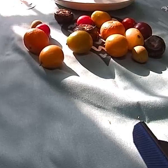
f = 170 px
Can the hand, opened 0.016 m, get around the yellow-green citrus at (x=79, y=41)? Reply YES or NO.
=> NO
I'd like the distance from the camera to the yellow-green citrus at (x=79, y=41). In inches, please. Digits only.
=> 10.6
